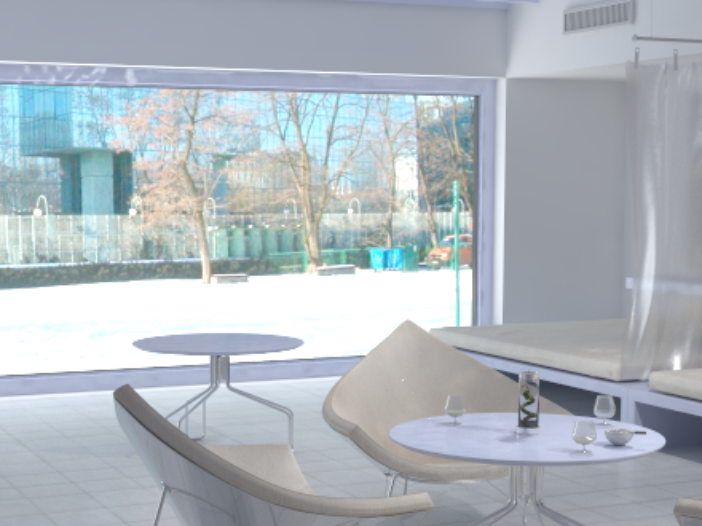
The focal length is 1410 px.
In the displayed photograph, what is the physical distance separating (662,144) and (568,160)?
3.17m

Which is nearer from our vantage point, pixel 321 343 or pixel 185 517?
pixel 185 517

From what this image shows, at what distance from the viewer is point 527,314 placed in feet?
32.6

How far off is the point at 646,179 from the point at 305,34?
118 inches

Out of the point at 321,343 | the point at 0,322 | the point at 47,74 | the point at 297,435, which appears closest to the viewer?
the point at 297,435

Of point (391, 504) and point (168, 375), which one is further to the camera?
point (168, 375)

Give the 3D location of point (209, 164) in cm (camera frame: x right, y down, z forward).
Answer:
(-107, -74, 1075)

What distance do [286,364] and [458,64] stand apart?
232 centimetres

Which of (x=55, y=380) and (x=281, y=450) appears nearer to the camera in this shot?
(x=281, y=450)

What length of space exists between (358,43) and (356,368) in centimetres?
430

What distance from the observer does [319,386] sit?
8979 mm

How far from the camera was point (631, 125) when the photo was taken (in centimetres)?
685

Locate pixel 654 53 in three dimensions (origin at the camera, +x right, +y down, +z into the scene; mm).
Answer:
(1747, -1202, 8312)

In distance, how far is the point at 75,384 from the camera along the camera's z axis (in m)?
8.71

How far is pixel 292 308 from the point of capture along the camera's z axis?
437 inches

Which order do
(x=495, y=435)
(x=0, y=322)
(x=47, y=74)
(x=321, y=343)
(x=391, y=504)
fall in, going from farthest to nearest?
1. (x=321, y=343)
2. (x=0, y=322)
3. (x=47, y=74)
4. (x=495, y=435)
5. (x=391, y=504)

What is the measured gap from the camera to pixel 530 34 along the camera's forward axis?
9.48 m

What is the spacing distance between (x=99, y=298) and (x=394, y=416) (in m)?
5.47

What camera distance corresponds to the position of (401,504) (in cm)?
369

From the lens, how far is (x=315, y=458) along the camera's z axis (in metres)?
6.63

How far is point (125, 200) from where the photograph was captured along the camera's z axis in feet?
34.4

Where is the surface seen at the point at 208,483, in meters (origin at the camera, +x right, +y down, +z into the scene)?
(-0.37, 0.57, 3.62)

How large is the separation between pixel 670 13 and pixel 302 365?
321 centimetres
